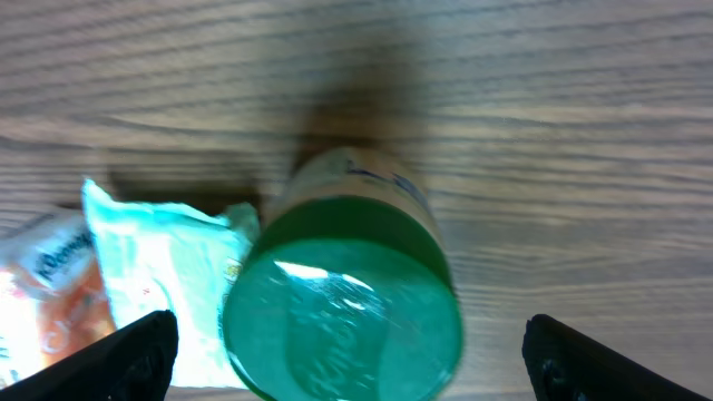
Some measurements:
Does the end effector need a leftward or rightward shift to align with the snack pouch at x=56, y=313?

left

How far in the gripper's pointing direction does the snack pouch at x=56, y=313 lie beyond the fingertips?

0.048 metres

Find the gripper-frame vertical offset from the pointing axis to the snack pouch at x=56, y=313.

0.039 metres down

